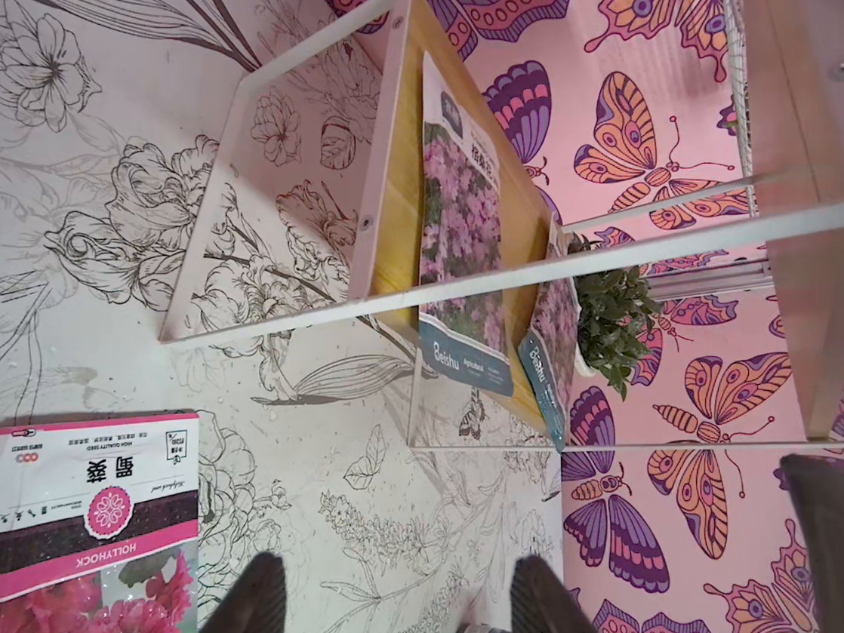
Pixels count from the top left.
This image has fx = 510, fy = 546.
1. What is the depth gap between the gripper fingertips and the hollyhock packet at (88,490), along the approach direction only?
Around 12.9 cm forward.
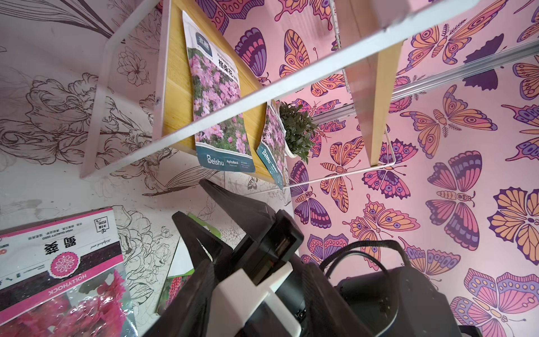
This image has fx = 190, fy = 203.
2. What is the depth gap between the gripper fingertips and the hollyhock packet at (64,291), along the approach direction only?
Around 6.0 cm forward.
